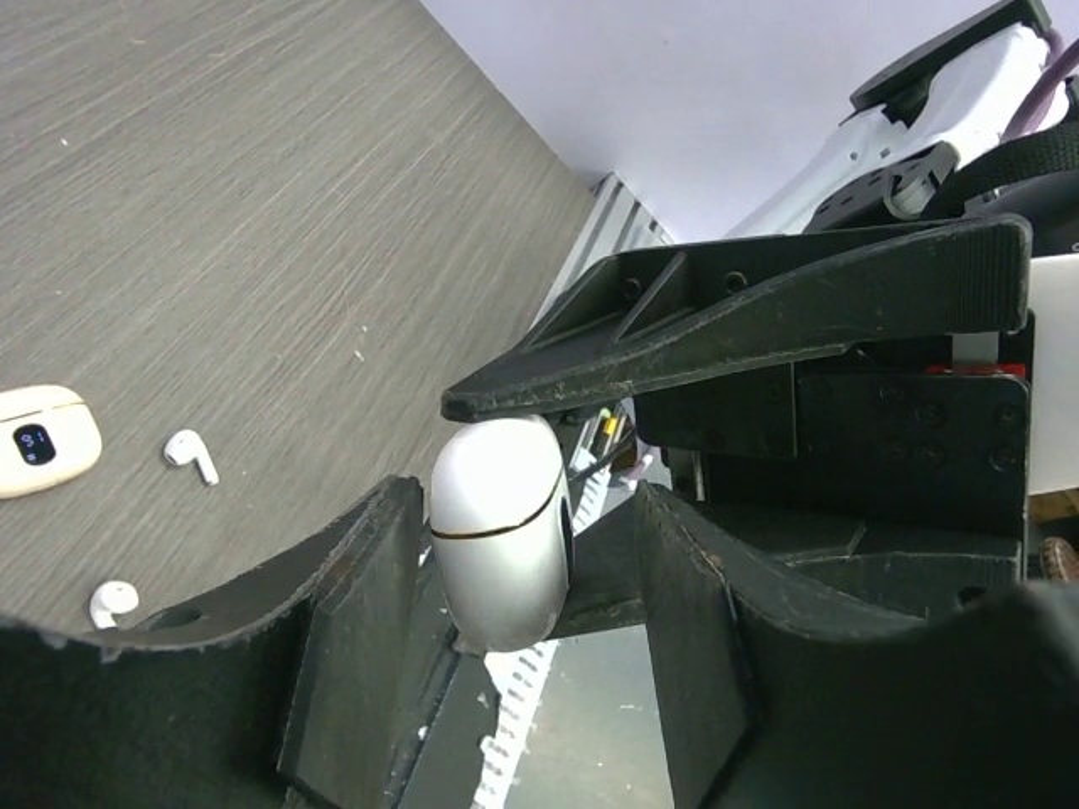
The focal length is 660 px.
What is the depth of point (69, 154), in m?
0.352
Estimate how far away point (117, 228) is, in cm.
35.6
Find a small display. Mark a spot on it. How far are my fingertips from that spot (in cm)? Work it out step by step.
Where the fingertips would meet: pixel (526, 489), depth ≈ 14.9 cm
Small display: pixel (31, 437), depth ≈ 27.8 cm
Forward = object depth − fingertip depth = 27.8 − 14.9 = 12.9 cm
Right of the fingertips ≈ -21.4 cm
Down from the fingertips ≈ -0.6 cm
Straight-line distance = √(forward² + right² + down²) = √(12.9² + (-21.4)² + (-0.6)²) = 25.0 cm
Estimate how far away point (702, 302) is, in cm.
17.5
